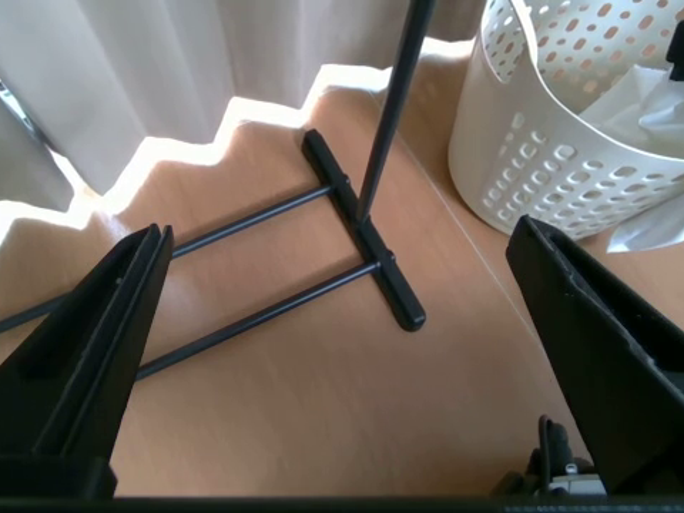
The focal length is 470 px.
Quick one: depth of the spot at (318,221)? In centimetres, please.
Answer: 84 centimetres.
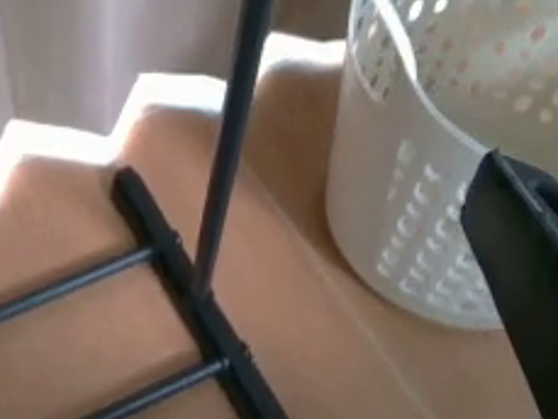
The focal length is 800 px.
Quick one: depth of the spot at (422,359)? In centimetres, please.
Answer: 97 centimetres.
